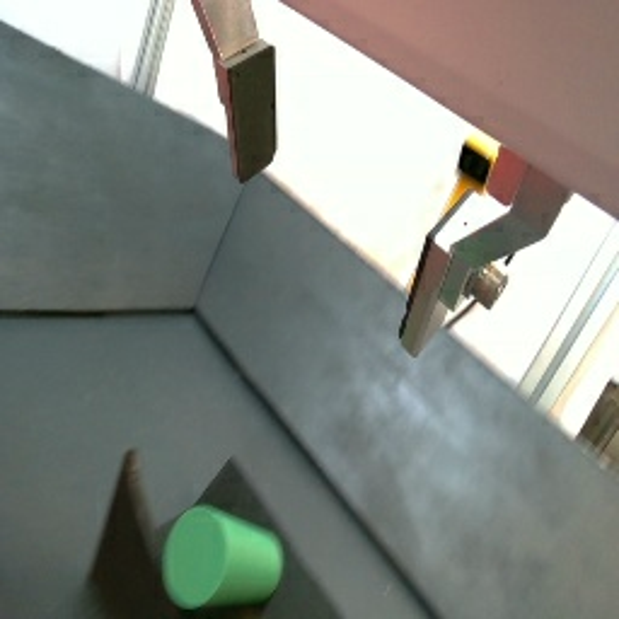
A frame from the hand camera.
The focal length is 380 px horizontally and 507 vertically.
Query: how far past pixel 385,30 is pixel 100,499, depth-wise
Use centimeters. Don't use digits.
Result: nineteen centimetres
Query: At what distance from the camera does pixel 168,496 appear in centimeters? Don't use digits.
Result: twenty-nine centimetres
Query: Say the depth of pixel 359,388. Use centimeters. Don't use digits.
Result: forty-three centimetres
Query: Is it pixel 569,276 or pixel 245,492 that's closer to the camera?
Result: pixel 245,492
